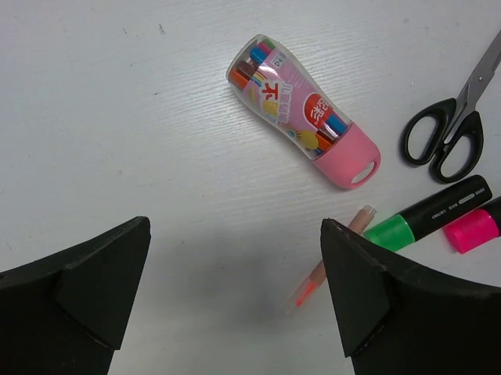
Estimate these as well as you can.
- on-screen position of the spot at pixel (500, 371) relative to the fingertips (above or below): below
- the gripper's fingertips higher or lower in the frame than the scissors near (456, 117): lower
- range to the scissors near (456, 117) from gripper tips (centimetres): 22.0
